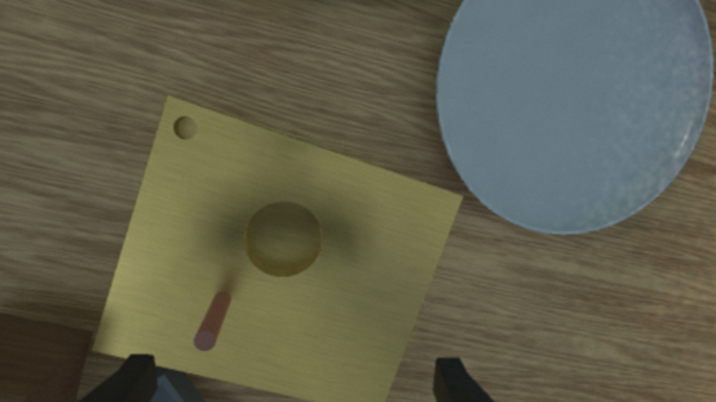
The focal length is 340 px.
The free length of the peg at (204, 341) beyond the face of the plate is 3 cm.
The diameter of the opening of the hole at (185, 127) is 1 cm.
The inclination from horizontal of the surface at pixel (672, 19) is 22°.
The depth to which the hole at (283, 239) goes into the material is 1 cm.
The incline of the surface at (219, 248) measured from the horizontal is 0°.
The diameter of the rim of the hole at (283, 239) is 4 cm.
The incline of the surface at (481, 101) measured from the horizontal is 0°.
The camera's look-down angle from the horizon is 74°.
